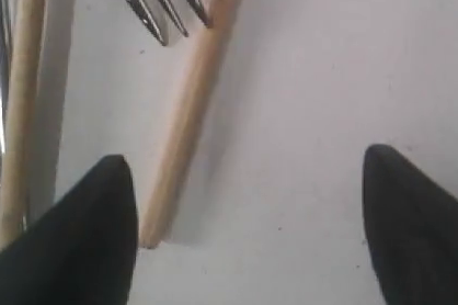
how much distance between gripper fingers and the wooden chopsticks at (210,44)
The wooden chopsticks at (210,44) is 62 millimeters away.
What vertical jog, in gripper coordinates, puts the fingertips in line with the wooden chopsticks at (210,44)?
It's 23 millimeters up.
